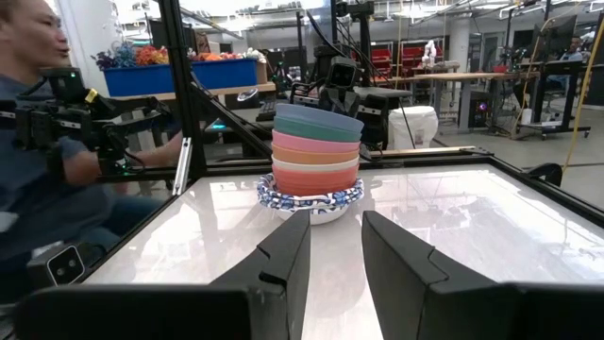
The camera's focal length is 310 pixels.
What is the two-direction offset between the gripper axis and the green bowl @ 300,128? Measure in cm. 1.9 cm left / 5.0 cm down
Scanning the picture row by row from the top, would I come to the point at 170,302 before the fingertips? no
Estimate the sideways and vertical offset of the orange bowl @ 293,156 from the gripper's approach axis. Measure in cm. 3.2 cm left / 9.5 cm down
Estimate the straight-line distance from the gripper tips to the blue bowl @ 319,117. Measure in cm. 38.3 cm
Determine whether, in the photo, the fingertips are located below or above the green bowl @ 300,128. below
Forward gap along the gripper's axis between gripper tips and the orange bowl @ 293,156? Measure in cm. 37.9 cm
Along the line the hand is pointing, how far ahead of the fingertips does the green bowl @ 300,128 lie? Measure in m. 0.379 m
